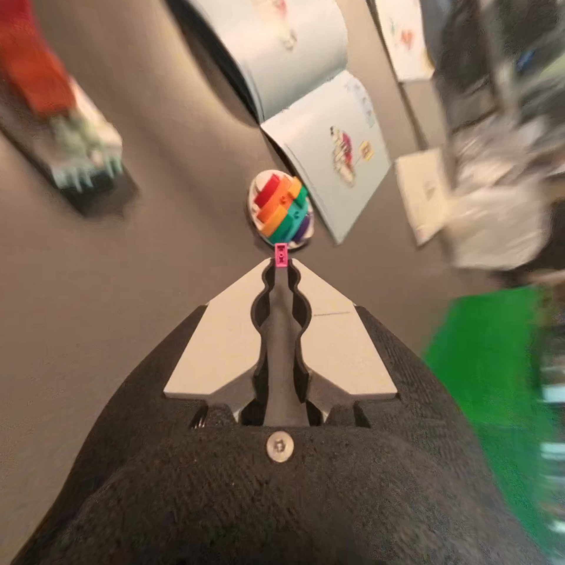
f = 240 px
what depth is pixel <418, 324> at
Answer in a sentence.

Seen from the camera, pixel <418, 324> lies at a depth of 328 mm.

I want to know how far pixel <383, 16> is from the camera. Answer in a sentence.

The camera depth at pixel <383, 16> is 341 mm.

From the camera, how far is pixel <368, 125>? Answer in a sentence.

The z-distance from the camera to pixel <368, 125> is 278 mm.

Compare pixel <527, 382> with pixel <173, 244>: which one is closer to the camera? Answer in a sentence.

Between pixel <527, 382> and pixel <173, 244>, the one more in the foreground is pixel <173, 244>.

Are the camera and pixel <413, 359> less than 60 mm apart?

No.

